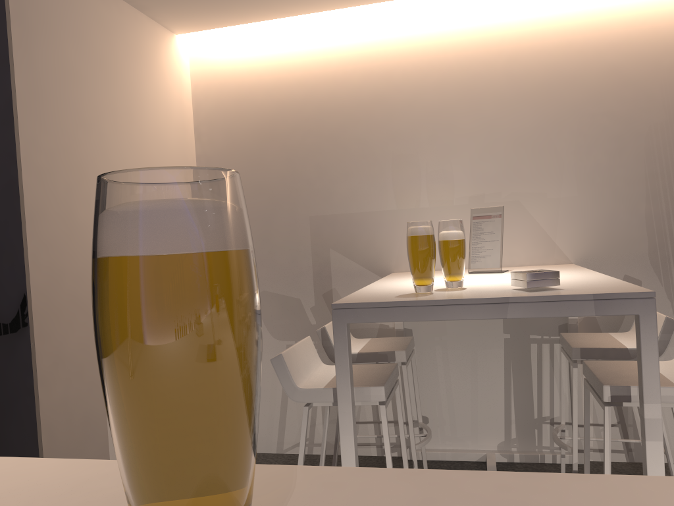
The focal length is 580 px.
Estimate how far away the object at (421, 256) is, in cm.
213.1
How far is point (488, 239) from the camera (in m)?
2.891
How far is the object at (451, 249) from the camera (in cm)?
223.7
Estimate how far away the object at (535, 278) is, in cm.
202.0
